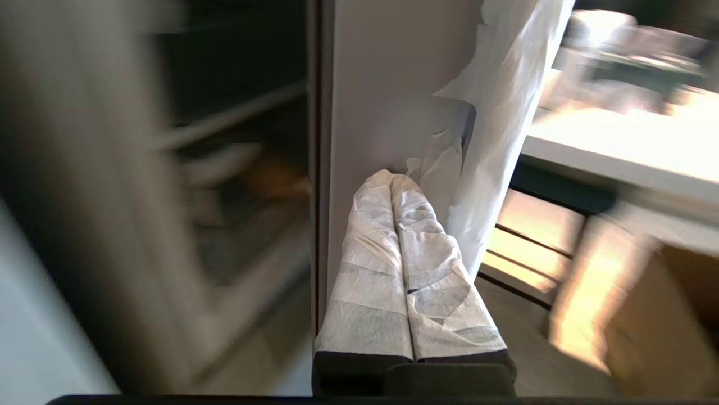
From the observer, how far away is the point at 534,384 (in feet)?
3.666

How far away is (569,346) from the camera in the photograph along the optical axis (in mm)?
1234

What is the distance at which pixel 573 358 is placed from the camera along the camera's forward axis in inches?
47.03
